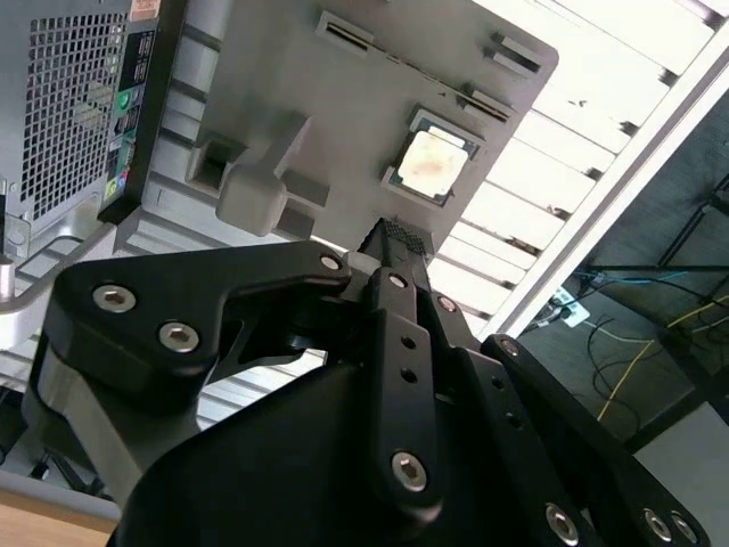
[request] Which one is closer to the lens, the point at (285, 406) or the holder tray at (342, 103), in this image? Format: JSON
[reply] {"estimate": "point at (285, 406)"}
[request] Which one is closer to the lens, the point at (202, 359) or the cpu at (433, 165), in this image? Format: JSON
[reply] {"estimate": "point at (202, 359)"}
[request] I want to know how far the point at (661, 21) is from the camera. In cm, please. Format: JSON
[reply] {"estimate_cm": 30.2}
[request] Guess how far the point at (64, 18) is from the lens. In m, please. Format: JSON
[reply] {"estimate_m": 0.207}
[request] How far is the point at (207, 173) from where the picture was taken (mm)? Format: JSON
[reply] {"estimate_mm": 337}
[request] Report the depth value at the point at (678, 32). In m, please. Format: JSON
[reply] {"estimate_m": 0.305}
